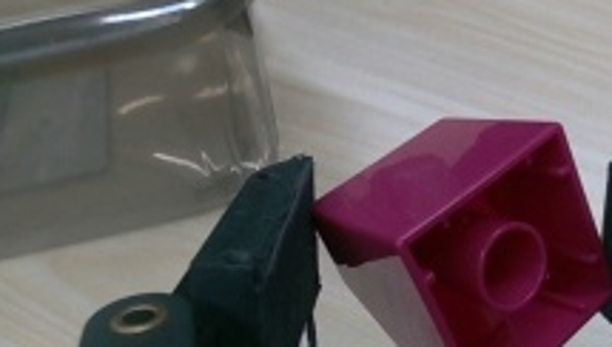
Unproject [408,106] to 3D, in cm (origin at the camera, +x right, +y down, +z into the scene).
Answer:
(4.7, -3.1, 27.9)

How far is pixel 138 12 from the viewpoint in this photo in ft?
0.477

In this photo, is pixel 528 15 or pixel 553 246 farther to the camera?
pixel 528 15

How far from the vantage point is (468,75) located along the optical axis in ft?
0.931

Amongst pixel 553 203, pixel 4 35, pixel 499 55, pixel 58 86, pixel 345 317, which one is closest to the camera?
pixel 553 203

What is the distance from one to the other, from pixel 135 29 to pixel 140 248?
13.8cm

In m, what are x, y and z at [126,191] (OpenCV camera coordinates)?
(-0.073, 0.008, 0.275)

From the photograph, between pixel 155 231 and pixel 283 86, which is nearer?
pixel 155 231

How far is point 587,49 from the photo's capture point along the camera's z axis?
0.923 feet

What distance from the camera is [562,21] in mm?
292

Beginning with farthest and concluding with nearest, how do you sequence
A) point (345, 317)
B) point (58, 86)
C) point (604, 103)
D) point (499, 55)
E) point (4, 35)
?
point (499, 55) → point (604, 103) → point (345, 317) → point (58, 86) → point (4, 35)

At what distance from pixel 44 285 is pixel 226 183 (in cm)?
8.2

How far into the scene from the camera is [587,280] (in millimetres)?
86

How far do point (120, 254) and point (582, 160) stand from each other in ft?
0.645

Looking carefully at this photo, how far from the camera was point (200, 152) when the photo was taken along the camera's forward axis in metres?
0.228

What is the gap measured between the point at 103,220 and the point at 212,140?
78mm

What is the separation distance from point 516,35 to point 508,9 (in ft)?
0.056

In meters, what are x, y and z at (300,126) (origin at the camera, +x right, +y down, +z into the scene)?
(-0.001, -0.021, 0.282)

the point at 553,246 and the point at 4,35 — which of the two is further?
the point at 4,35

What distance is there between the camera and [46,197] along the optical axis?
27.5cm

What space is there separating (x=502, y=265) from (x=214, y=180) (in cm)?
18.0

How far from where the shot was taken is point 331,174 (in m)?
0.268

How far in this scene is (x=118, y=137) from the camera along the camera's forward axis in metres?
0.218
